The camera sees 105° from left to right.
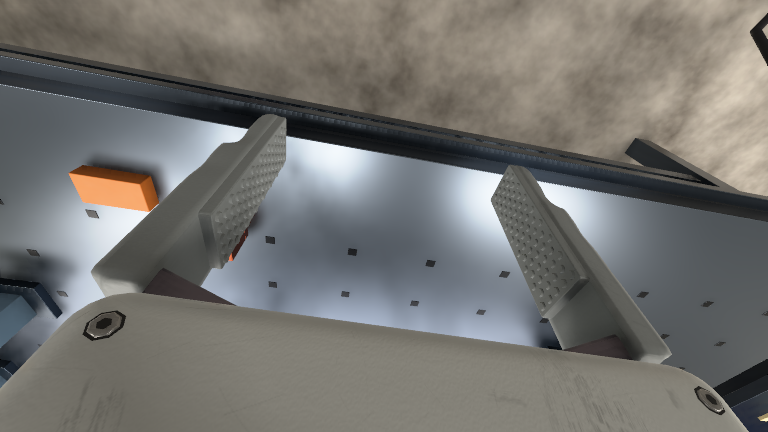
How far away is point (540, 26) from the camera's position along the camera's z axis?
3.807 ft

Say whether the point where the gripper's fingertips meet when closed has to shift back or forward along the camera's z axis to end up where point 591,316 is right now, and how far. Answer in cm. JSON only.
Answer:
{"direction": "back", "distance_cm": 5.7}

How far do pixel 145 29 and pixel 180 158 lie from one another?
3.386 feet

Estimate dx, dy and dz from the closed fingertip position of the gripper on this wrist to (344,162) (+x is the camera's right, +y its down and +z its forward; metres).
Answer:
(-0.084, -0.079, 0.442)

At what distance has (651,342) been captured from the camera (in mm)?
74

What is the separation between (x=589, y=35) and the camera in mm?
1175

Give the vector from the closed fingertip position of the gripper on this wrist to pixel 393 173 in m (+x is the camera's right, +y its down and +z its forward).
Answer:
(0.013, -0.060, 0.455)

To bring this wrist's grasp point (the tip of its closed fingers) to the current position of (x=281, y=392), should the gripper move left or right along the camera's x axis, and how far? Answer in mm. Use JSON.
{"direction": "left", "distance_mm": 19}

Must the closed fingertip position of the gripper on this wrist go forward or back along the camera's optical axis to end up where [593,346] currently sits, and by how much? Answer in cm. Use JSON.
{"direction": "back", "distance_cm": 7.1}

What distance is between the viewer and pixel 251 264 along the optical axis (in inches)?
29.96

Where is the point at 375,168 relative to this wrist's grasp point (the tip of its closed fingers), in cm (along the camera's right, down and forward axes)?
(-2.3, -6.9, 44.9)

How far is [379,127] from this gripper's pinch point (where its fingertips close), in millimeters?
486

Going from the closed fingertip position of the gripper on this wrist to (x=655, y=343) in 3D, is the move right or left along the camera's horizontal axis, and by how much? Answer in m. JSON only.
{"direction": "right", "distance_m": 0.061}

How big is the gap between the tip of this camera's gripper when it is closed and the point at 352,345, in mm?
109

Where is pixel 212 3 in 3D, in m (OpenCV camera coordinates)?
(-0.653, -0.809, 1.135)

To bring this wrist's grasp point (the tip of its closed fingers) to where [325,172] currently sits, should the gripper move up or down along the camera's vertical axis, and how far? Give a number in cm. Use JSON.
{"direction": "up", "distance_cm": 6.2}

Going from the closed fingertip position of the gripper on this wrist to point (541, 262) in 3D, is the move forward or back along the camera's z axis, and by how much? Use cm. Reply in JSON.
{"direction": "back", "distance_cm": 3.7}

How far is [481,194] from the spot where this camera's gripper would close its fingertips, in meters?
0.520

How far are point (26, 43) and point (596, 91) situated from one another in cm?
240.4

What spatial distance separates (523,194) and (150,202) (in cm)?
73.9
